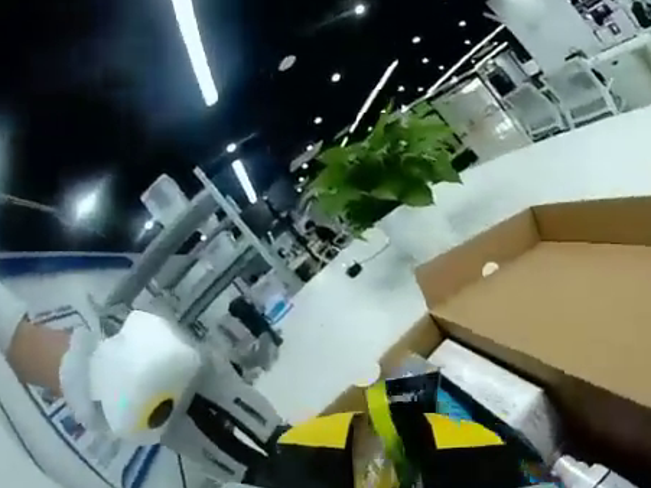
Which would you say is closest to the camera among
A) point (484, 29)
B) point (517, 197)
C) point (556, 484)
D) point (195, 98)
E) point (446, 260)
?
point (556, 484)

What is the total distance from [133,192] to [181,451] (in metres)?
3.606

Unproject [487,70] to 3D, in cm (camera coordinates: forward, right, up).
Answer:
(436.3, 275.3, 333.9)

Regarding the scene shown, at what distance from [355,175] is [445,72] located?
5677 mm

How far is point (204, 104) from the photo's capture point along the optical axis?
9.187 ft

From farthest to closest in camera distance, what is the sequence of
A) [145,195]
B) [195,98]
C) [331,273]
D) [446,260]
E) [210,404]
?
[195,98] > [145,195] > [331,273] > [446,260] > [210,404]

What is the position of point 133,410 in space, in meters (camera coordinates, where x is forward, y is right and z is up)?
(0.117, -0.105, -0.080)

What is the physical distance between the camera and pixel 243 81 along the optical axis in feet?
9.588

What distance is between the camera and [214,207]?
265.5 centimetres

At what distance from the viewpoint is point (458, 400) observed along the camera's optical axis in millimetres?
179

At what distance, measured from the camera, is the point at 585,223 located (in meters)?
0.193

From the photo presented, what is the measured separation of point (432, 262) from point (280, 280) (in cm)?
239.2

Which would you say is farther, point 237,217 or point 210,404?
point 237,217

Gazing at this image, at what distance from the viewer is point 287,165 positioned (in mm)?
4708

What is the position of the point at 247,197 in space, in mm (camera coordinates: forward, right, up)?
(4105, -1090, 659)

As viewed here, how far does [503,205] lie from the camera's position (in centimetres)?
56.1

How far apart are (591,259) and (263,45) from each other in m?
3.333

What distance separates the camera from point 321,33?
2976 mm

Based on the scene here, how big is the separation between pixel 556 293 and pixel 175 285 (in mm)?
3619

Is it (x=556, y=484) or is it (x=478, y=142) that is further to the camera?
(x=478, y=142)

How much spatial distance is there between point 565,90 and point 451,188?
2.025 m

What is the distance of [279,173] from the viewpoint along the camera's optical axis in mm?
4657

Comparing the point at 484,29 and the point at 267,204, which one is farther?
the point at 484,29
